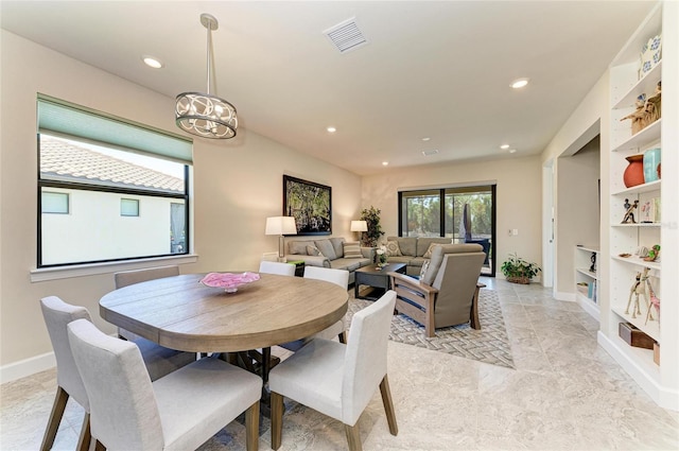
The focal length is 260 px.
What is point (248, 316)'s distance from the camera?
4.24 ft

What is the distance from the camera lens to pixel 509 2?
67.3 inches

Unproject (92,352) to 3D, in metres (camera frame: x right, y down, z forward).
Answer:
(-0.83, 0.43, 0.89)

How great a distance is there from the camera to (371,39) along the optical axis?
6.74ft

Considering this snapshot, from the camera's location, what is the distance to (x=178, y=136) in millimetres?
3139

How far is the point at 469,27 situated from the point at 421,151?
327 centimetres

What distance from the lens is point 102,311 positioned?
1410mm

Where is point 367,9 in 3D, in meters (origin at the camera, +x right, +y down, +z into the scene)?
(0.19, -1.45, 1.76)

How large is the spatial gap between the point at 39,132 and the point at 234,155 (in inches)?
75.9

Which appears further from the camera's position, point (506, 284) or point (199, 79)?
point (506, 284)

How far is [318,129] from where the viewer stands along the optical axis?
13.2 feet

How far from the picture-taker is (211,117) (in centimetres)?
172

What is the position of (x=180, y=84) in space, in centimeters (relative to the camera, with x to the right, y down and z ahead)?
(-165, -147, 274)

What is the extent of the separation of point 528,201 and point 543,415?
202 inches

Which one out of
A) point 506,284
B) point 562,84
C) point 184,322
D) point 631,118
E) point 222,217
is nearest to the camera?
point 184,322

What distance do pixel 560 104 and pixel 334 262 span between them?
4.02 m

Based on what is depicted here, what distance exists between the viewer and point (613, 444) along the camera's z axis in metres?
1.44

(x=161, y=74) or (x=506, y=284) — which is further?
(x=506, y=284)

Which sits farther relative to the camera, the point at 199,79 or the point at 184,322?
the point at 199,79

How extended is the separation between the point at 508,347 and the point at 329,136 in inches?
144

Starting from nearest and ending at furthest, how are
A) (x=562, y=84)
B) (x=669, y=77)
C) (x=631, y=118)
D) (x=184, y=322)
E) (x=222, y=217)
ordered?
1. (x=184, y=322)
2. (x=669, y=77)
3. (x=631, y=118)
4. (x=562, y=84)
5. (x=222, y=217)

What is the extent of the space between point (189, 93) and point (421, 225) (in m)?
6.13

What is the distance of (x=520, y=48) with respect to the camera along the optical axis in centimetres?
215
